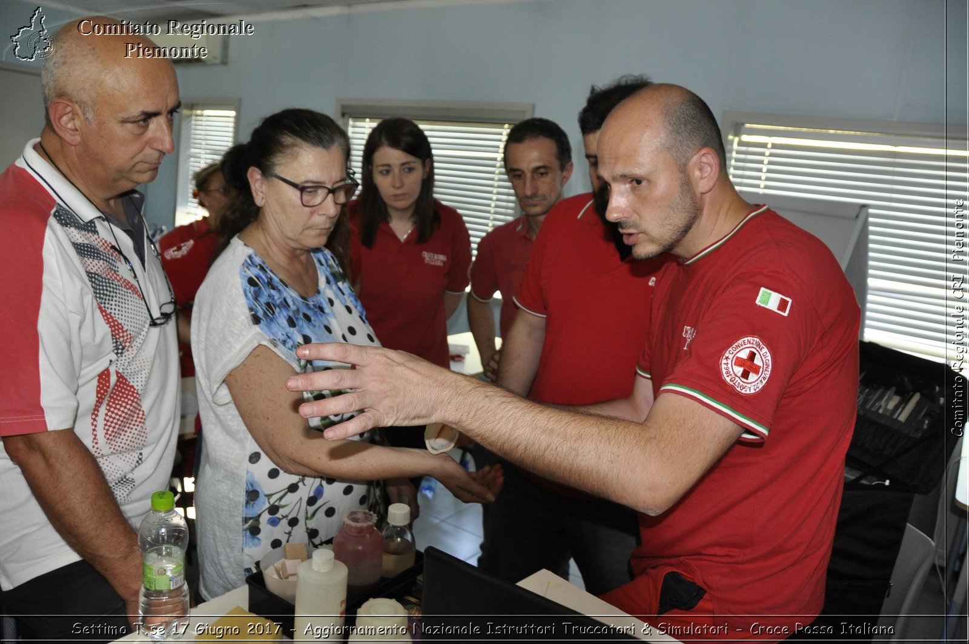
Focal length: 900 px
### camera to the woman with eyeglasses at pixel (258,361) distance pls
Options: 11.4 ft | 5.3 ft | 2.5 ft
5.3 ft

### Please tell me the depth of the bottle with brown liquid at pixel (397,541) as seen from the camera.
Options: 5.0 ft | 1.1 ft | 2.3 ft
5.0 ft

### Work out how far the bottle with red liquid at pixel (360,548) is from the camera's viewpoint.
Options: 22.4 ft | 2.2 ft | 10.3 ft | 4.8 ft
4.8 ft

